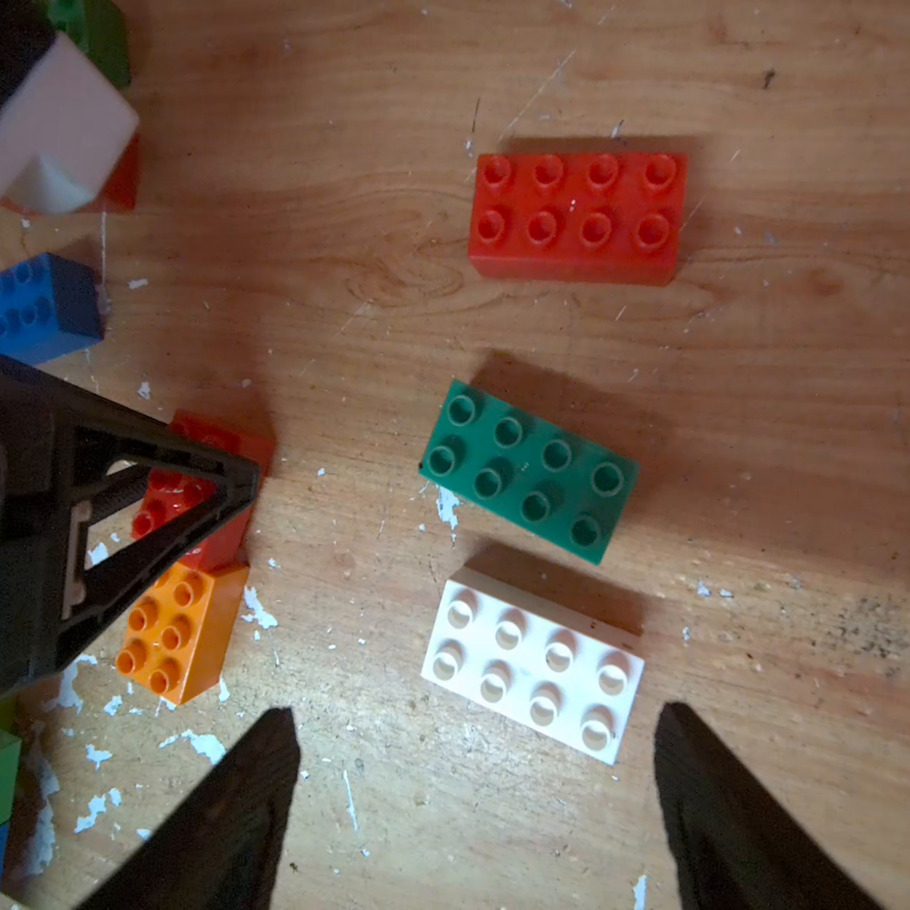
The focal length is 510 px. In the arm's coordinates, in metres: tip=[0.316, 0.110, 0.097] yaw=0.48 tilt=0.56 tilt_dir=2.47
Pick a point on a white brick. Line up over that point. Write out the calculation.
White brick: at (534, 667)
Where the gripper would land: (534, 632)
Offset right in the picture ~ -0.001 m
Offset up in the picture ~ -0.010 m
Picture right, in the arm's axes = (cos(yaw), sin(yaw)) = (cos(0.48), sin(0.48)) = (0.887, 0.462)
Picture up, in the arm's axes = (-sin(yaw), cos(yaw)) = (-0.462, 0.887)
Move = offset right * picture right + offset up * picture up = -0.001 * (0.887, 0.462) + (-0.010) * (-0.462, 0.887) = (0.004, -0.009) m
Goal = tip + move = (0.316, 0.110) + (0.004, -0.009) = (0.320, 0.101) m
Length of the move = sqrt(0.004**2 + (-0.009)**2) = 0.010 m
Lined up before moving (within 0.02 m)? 0.010 < 0.02, so yes
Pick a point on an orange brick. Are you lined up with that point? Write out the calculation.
Orange brick: at (177, 629)
Where the gripper would land: (534, 632)
Offset right in the picture ~ -0.135 m
Offset up in the picture ~ -0.010 m
Picture right, in the arm's axes = (cos(yaw), sin(yaw)) = (cos(0.48), sin(0.48)) = (0.887, 0.462)
Picture up, in the arm's axes = (-sin(yaw), cos(yaw)) = (-0.462, 0.887)
Move = offset right * picture right + offset up * picture up = -0.135 * (0.887, 0.462) + (-0.010) * (-0.462, 0.887) = (-0.115, -0.071) m
Goal = tip + move = (0.316, 0.110) + (-0.115, -0.071) = (0.201, 0.039) m
Length of the move = sqrt((-0.115)**2 + (-0.071)**2) = 0.135 m
Lined up (within 0.02 m)? 0.135 >= 0.02, so no
